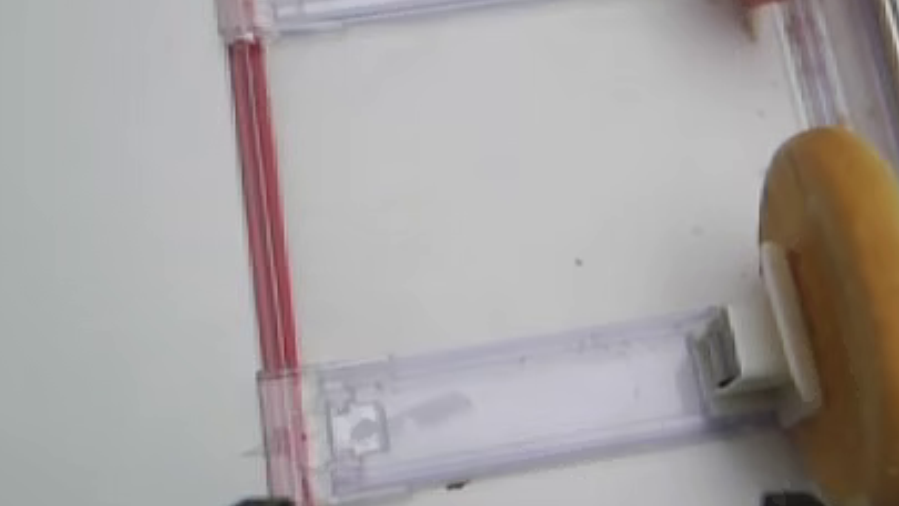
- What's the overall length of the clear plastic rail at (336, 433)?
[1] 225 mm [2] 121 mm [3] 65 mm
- 2
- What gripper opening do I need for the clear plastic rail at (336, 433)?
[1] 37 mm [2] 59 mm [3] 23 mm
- 1
